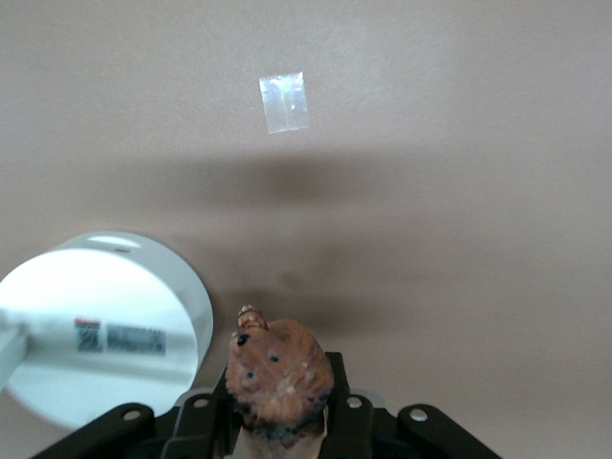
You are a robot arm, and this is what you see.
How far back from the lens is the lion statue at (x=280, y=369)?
Roughly 11.6 cm
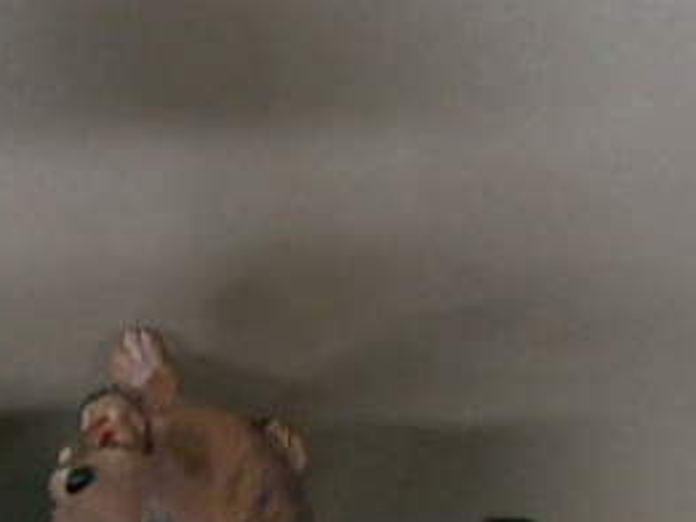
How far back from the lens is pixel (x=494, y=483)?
Roughly 19.8 cm
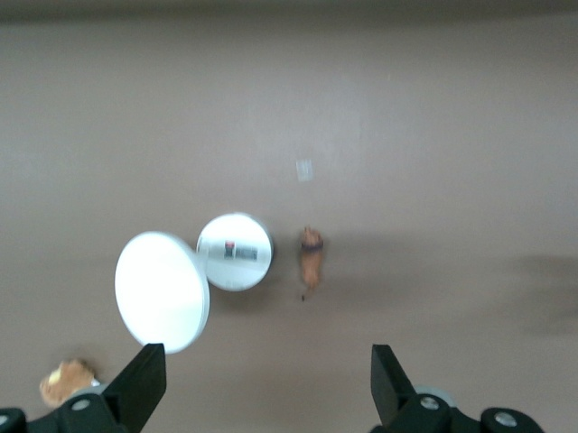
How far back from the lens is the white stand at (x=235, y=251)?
Roughly 54.9 cm
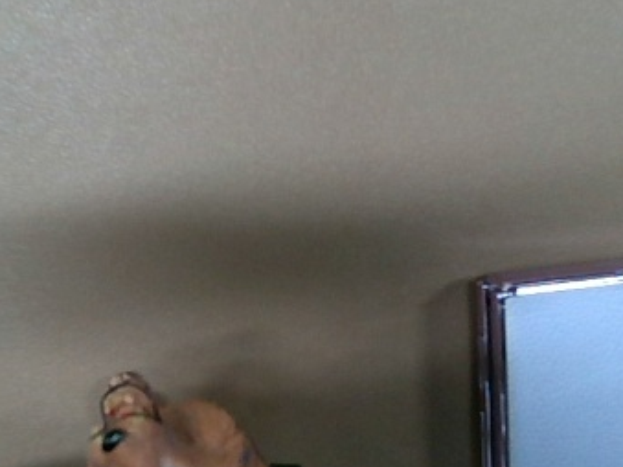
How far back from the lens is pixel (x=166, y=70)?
Roughly 16.3 cm
